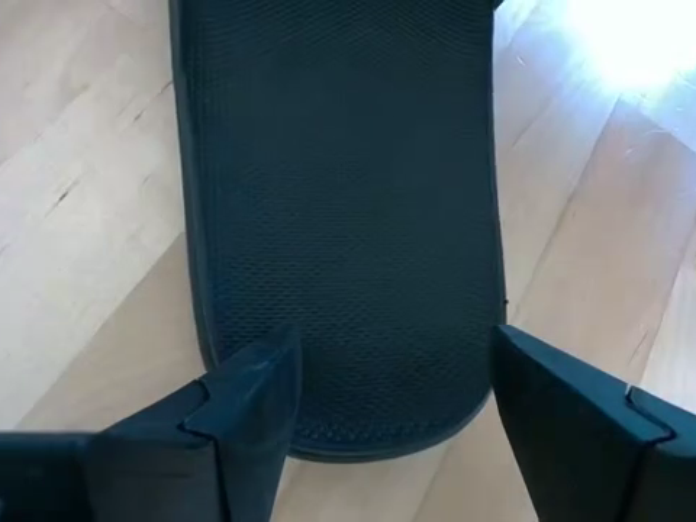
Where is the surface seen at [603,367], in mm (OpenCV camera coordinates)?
(75, 31, 136)

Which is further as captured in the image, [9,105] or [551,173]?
[551,173]

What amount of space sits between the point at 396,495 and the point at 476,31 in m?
0.137

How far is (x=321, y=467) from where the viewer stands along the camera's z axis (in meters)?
0.111

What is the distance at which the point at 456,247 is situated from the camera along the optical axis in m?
0.129

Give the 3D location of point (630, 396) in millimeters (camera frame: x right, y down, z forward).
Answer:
(43, 21, 70)

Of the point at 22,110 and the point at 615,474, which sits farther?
the point at 22,110

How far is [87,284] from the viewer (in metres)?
0.108

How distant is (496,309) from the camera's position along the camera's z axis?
0.128 meters

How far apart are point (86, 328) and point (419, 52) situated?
117 millimetres

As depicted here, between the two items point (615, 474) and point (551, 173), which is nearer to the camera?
point (615, 474)

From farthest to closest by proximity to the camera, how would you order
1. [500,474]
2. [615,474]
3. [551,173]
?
1. [551,173]
2. [500,474]
3. [615,474]

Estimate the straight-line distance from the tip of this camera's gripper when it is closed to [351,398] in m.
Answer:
0.016

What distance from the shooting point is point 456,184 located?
0.438ft

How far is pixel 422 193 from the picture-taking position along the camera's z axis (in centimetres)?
13.1

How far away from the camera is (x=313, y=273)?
118 mm

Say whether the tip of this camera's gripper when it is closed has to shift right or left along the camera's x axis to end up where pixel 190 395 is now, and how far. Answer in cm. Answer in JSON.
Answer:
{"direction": "left", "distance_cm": 3.5}

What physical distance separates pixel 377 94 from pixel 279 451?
0.321 ft

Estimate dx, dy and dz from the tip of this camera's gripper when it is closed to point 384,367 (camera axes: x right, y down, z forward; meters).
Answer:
(-0.002, 0.006, 0.007)

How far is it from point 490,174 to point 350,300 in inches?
2.26

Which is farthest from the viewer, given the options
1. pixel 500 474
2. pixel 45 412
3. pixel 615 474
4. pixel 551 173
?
pixel 551 173

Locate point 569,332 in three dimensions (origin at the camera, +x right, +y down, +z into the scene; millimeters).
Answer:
(65, 21, 136)

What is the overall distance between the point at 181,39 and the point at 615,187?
14.1 cm

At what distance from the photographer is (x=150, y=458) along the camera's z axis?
0.150 ft

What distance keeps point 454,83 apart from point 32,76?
0.114 meters

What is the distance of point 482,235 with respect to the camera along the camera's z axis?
132mm

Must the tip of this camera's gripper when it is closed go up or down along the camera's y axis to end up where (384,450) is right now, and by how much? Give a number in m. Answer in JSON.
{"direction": "down", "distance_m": 0.025}
